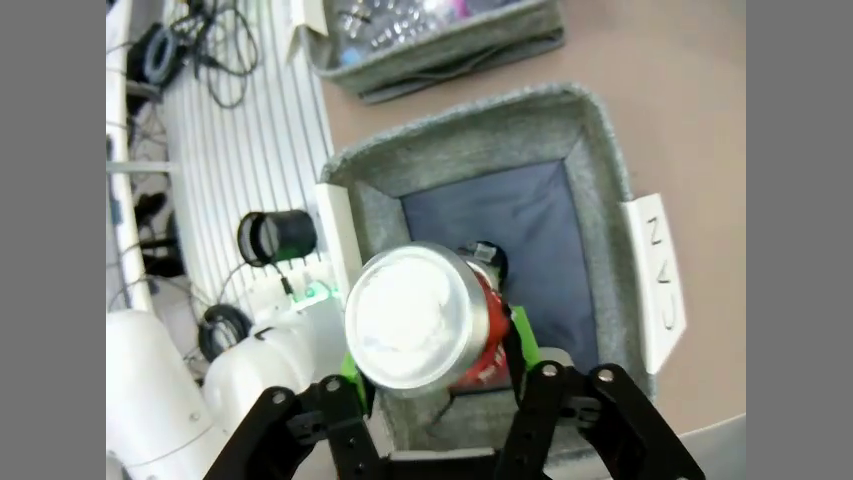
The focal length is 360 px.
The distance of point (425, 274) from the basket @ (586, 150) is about ten inches.
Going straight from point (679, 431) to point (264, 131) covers thirty inches.
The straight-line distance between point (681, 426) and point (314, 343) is eighteen inches.
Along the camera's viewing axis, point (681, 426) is twelve inches out.
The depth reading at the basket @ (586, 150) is eleven inches.
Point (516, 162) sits twelve inches from the camera.
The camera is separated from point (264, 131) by twenty-two inches.
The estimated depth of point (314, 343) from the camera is seventeen inches.
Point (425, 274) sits four inches from the camera.
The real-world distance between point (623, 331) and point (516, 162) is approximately seven inches.
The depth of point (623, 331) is eleven inches.
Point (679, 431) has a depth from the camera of twelve inches.
